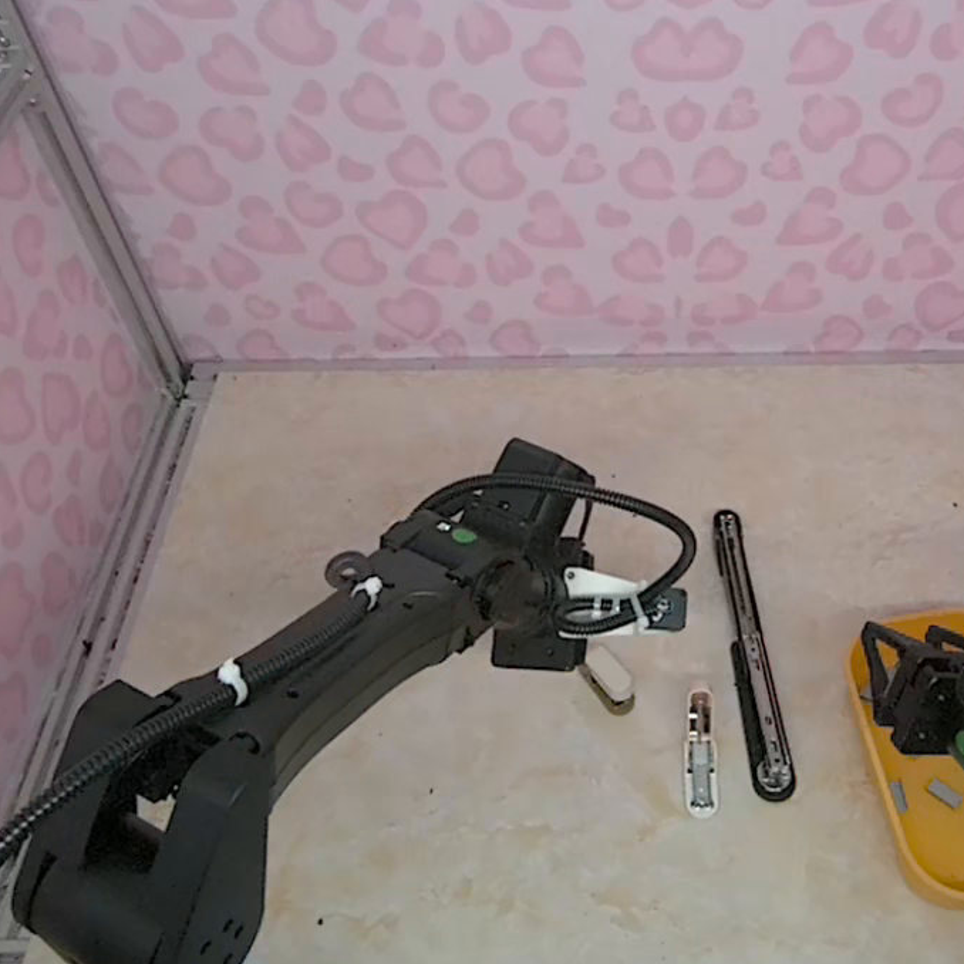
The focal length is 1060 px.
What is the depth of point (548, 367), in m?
1.248
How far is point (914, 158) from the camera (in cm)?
107.6
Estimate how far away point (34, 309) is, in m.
1.013
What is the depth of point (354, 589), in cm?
57.0
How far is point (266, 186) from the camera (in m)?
1.090
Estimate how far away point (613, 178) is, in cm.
109.2
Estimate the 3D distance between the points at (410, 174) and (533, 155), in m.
0.129
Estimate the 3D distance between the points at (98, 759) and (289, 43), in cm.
72.1
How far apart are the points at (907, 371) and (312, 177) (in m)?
0.689
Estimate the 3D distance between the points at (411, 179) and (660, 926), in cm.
74.2
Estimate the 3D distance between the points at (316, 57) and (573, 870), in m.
0.756
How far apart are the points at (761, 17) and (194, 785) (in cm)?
80.4
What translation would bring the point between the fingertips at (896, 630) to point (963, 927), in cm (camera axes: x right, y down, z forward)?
6.2, 24.0, 3.7
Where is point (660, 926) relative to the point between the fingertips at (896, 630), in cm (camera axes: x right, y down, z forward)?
-17.6, 24.1, 4.0
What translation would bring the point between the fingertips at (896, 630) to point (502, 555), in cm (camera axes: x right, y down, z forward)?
-27.9, -7.1, -15.0
